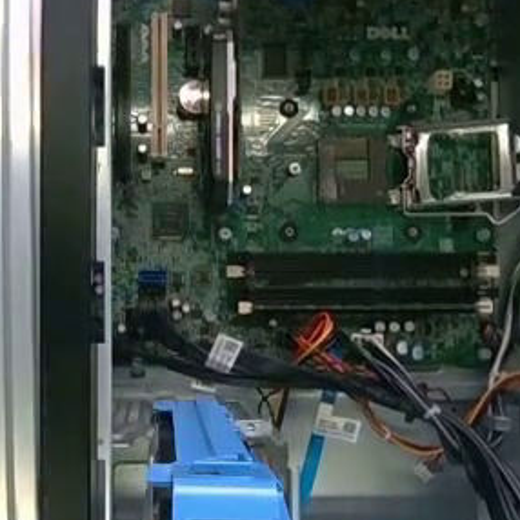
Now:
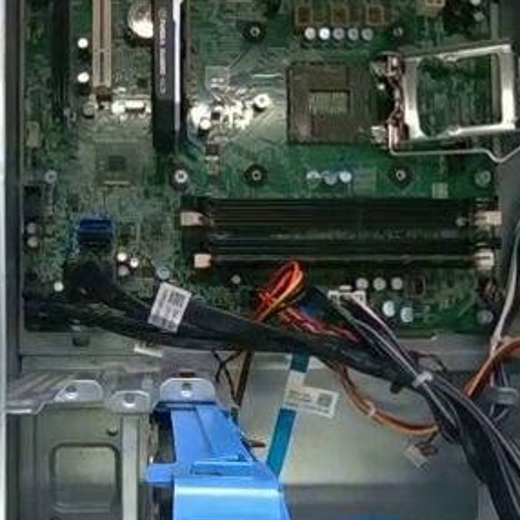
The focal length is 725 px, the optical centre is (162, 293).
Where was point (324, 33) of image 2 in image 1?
[348, 110]
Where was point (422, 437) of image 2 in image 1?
[429, 457]
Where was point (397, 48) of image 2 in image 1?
[410, 122]
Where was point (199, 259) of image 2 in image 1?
[242, 306]
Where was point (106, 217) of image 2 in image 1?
[161, 268]
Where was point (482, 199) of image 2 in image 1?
[483, 253]
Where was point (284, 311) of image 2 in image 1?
[318, 355]
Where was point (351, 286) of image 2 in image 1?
[371, 329]
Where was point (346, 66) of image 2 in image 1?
[367, 138]
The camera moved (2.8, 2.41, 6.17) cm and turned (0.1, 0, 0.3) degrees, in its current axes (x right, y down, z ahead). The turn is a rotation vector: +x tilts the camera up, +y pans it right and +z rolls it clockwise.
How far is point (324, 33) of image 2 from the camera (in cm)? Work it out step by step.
In image 1: (348, 110)
Lens distortion: small
Corrected for the turn = (348, 110) rotated by (-0.1, 0, -0.3) degrees = (347, 110)
Parallax in y = 110 - 33 = 77 px
Pixels from centre = 110 - 293 = -183 px
Depth = (focal length * move down - pixels from centre * move ahead) / parallax = (725 * 2.41 - (-183) * 6.17) / 77 = (1747.25 - (-1129.11)) / 77 = 2876.36 / 77 = 37.4 cm
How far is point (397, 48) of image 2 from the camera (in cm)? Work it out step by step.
In image 1: (410, 122)
Lens distortion: small
Corrected for the turn = (410, 122) rotated by (-0.1, 0, -0.3) degrees = (409, 122)
Parallax in y = 122 - 48 = 74 px
Pixels from centre = 122 - 293 = -171 px
Depth = (focal length * move down - pixels from centre * move ahead) / parallax = (725 * 2.41 - (-171) * 6.17) / 74 = (1747.25 - (-1055.07)) / 74 = 2802.32 / 74 = 37.9 cm
